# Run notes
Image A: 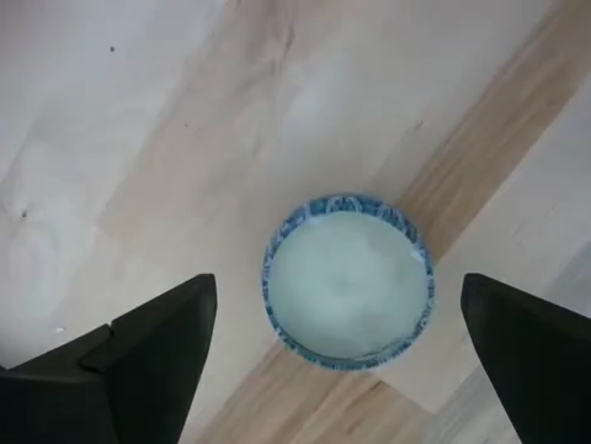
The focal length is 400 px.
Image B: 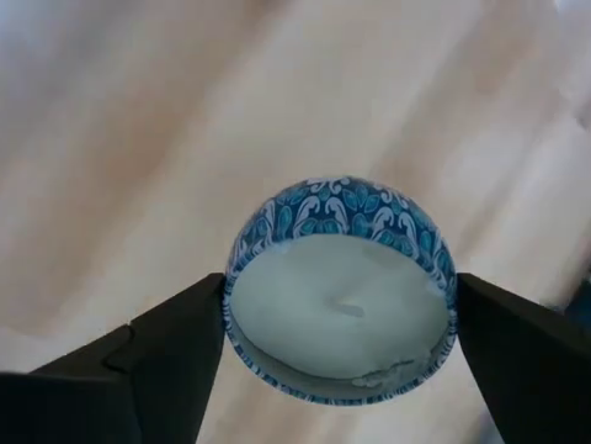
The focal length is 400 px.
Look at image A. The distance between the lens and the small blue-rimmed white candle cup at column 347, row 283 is 0.151 m.
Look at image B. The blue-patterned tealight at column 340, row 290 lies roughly 0.014 m from the fingertips.
